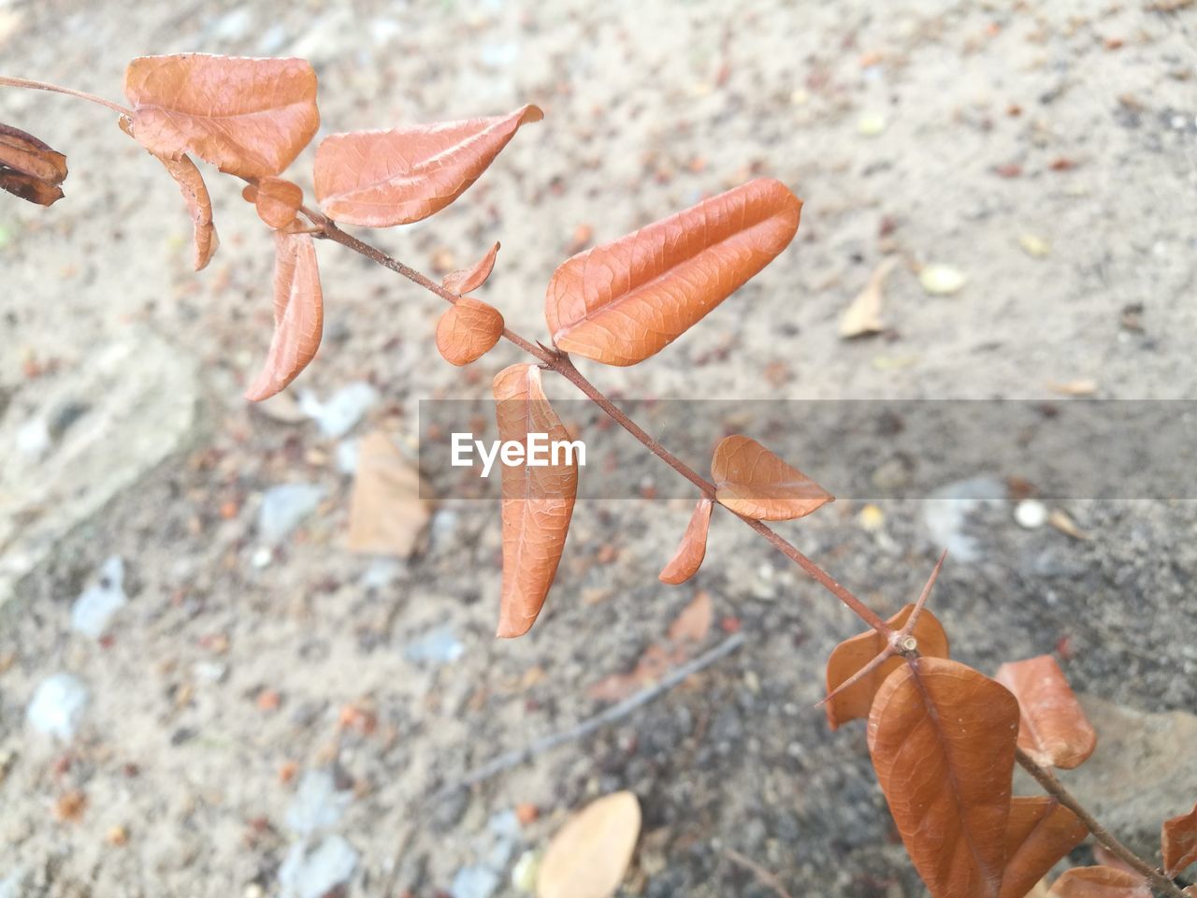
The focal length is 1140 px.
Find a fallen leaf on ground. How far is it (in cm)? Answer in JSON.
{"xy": [385, 500], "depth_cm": 29.3}
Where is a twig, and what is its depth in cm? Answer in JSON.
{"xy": [591, 721], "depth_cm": 24.6}
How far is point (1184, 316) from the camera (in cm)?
26.4
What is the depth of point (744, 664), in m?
0.245
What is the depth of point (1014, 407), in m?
0.270
